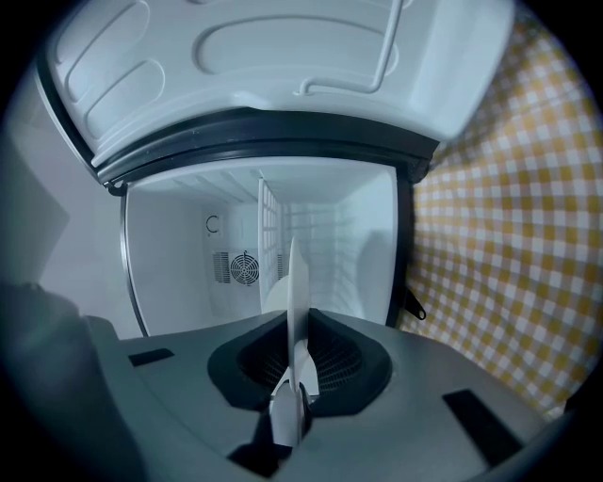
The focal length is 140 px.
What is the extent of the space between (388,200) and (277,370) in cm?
20.8

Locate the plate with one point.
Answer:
(297, 302)

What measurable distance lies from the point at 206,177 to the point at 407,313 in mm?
355

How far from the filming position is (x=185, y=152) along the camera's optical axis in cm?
10.2

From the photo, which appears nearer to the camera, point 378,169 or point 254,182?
point 378,169

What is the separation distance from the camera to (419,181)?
0.158m

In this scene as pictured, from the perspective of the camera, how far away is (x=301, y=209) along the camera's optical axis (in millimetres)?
359

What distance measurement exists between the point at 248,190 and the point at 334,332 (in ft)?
0.816

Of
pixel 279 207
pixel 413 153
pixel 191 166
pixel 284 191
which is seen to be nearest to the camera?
pixel 413 153

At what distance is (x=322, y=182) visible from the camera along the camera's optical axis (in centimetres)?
20.5

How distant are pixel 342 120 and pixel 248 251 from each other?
34.4cm

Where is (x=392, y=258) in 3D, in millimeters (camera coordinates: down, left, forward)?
(22, -117, 165)

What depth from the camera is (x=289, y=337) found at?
0.085m

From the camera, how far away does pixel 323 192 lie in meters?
0.259

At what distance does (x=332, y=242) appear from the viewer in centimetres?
36.9

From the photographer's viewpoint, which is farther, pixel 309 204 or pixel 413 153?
pixel 309 204

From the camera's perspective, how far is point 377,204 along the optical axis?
191 mm

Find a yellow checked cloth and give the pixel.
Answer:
(509,236)

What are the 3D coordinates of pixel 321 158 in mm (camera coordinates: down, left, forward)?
(-95, -23, 149)
